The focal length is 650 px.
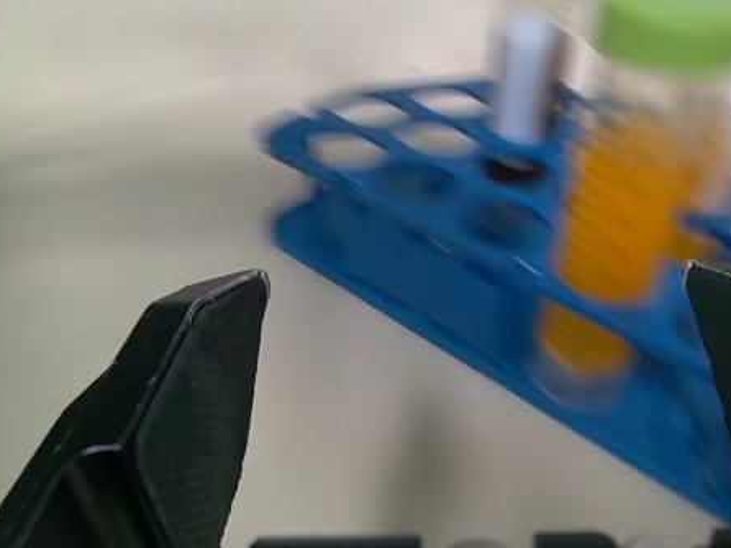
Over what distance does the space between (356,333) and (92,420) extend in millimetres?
153

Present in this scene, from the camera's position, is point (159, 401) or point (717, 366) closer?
point (159, 401)

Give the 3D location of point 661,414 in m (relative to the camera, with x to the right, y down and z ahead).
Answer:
(0.085, 0.040, 0.177)

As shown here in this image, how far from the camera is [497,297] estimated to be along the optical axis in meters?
0.19

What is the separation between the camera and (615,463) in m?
0.17

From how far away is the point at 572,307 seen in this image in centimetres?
16.7

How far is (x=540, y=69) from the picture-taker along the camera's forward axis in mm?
221

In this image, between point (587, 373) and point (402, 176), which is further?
point (402, 176)

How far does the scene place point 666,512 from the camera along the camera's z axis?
0.531 feet

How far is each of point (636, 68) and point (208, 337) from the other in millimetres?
104

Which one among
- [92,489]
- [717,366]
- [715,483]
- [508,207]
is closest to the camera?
[92,489]

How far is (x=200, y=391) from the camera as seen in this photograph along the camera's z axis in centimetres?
7.7

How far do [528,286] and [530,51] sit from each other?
0.09m

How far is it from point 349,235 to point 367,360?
0.150ft

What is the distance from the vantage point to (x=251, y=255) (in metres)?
0.25

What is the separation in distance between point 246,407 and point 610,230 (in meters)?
0.10

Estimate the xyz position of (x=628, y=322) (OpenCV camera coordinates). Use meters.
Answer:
(0.067, 0.012, 0.159)

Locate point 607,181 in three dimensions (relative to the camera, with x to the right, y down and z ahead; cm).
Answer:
(5.7, -2.2, 14.9)

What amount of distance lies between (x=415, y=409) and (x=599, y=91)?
0.334 feet

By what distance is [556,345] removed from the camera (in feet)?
0.60

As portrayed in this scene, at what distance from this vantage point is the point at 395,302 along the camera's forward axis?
22.0 cm

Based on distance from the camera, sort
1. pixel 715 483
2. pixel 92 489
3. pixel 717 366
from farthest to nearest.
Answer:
pixel 715 483, pixel 717 366, pixel 92 489

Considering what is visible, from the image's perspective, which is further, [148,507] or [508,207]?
[508,207]
